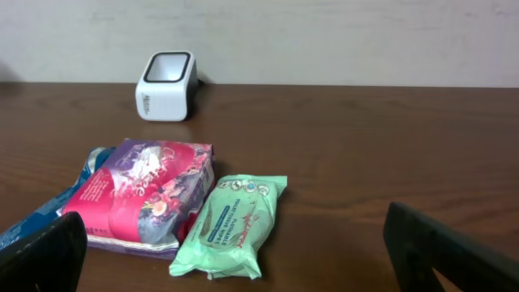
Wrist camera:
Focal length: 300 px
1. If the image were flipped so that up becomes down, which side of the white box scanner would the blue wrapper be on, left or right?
left
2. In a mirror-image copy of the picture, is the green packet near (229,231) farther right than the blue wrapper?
no
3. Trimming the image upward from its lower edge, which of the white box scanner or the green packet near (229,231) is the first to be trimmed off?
the green packet
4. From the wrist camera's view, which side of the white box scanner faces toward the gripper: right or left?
right
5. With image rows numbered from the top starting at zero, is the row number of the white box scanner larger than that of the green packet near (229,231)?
no
